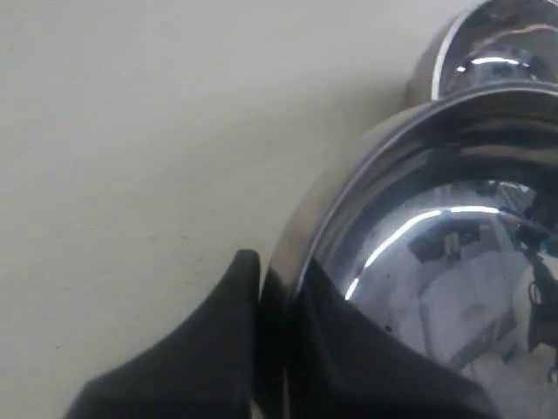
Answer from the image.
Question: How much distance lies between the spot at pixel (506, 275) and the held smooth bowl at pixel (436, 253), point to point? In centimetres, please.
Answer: Somewhere around 3.0 centimetres.

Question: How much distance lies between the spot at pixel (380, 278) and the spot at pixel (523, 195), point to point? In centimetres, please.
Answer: Somewhere around 6.9 centimetres.

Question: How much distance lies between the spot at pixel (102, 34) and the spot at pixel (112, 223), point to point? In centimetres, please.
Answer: Somewhere around 10.4 centimetres.

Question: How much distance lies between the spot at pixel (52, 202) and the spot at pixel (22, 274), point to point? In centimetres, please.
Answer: Somewhere around 3.7 centimetres.

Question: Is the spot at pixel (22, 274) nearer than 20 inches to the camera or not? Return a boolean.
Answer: true

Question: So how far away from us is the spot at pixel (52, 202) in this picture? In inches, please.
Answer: The camera is 8.7 inches from the spot at pixel (52, 202).

